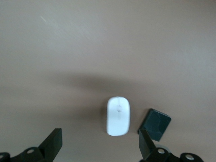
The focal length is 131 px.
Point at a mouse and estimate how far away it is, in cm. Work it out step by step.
Position in the image: (118, 116)
Endpoints: (118, 136), (118, 96)
Apparent size = 136 - 96 = 40 px
Real size ~ 11.3 cm
Distance = focal length * real size / apparent size = 131 * 11.3 / 40 = 37.0 cm
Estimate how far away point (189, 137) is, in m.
0.43
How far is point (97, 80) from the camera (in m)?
0.34
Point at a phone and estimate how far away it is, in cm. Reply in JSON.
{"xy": [154, 124], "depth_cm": 37.9}
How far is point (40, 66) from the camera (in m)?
0.31
